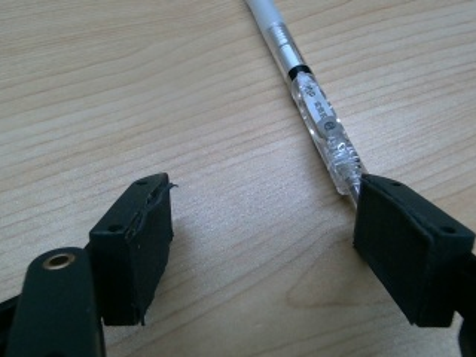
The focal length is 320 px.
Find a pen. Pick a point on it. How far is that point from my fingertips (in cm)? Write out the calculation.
Where the fingertips would meet: pixel (261, 197), depth ≈ 11.2 cm
Pen: pixel (339, 156), depth ≈ 9.9 cm
Forward = object depth − fingertip depth = 9.9 − 11.2 = -1.3 cm
Right of the fingertips ≈ 2.3 cm
Down from the fingertips ≈ -1.3 cm
Total distance = √(forward² + right² + down²) = √((-1.3)² + 2.3² + (-1.3)²) = 2.9 cm
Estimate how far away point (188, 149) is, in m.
0.124
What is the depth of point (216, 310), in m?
0.095
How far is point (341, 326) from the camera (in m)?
0.092
